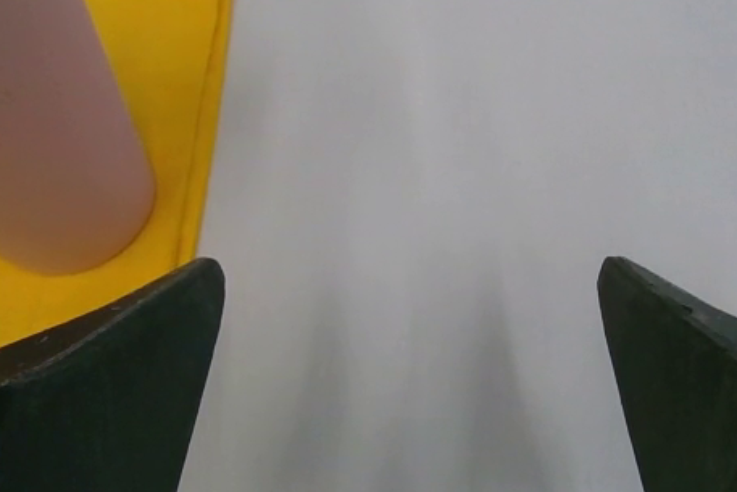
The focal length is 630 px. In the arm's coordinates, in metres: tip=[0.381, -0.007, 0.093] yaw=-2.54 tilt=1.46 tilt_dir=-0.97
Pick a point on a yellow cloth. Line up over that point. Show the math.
Yellow cloth: pixel (163, 28)
Where the gripper would land: (408, 376)
Error right in the picture ≈ -0.115 m
Error up in the picture ≈ 0.158 m
Picture right, in the arm's axes = (cos(yaw), sin(yaw)) = (cos(-2.54), sin(-2.54)) = (-0.824, -0.566)
Picture up, in the arm's axes = (-sin(yaw), cos(yaw)) = (0.566, -0.824)
Move = error right × picture right + error up × picture up = -0.115 × (-0.824, -0.566) + 0.158 × (0.566, -0.824) = (0.184, -0.065) m
New position = tip + move = (0.381, -0.007) + (0.184, -0.065) = (0.565, -0.072) m
Length of the move = √(0.184² + (-0.065)²) = 0.195 m
Already lined up (within 0.02 m)? 0.195 ≥ 0.02, so no
